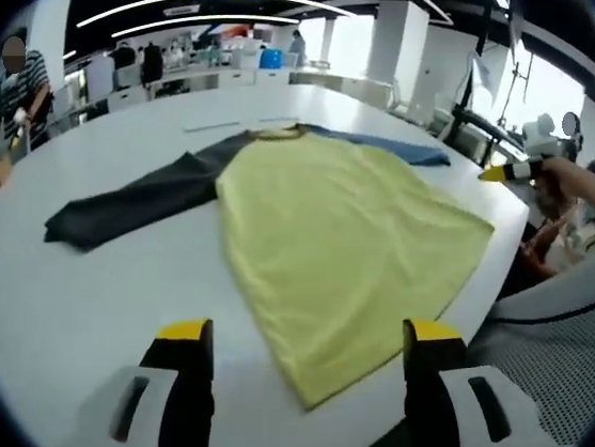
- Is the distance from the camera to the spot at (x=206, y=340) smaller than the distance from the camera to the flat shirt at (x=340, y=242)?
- yep
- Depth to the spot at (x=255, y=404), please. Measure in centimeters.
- about 11.1 centimeters
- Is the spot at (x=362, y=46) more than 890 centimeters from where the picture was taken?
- nope
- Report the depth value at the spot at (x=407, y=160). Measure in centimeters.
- about 41.4 centimeters
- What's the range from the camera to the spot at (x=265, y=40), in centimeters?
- about 388.1 centimeters
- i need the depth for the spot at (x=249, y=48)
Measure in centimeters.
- about 186.0 centimeters
